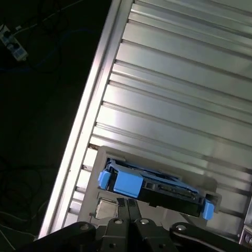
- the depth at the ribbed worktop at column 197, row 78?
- About 387 millimeters.
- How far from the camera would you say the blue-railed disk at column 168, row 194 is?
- About 216 millimeters.
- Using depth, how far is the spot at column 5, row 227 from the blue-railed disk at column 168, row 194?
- About 1294 millimeters.
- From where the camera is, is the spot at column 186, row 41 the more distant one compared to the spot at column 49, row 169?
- No.
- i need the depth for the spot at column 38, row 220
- About 1149 millimeters.
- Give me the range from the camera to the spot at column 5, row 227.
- About 1140 millimeters.
